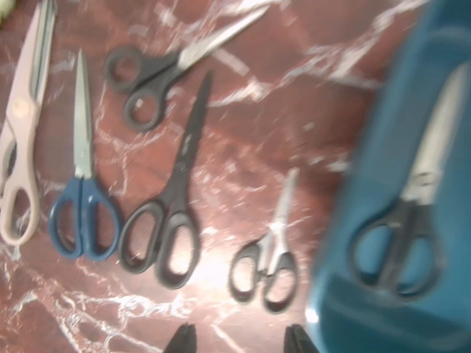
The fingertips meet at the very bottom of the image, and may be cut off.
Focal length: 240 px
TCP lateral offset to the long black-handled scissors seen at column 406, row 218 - 127 millimetres to the right
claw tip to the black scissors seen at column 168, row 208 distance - 141 millimetres
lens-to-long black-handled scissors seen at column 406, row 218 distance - 185 millimetres
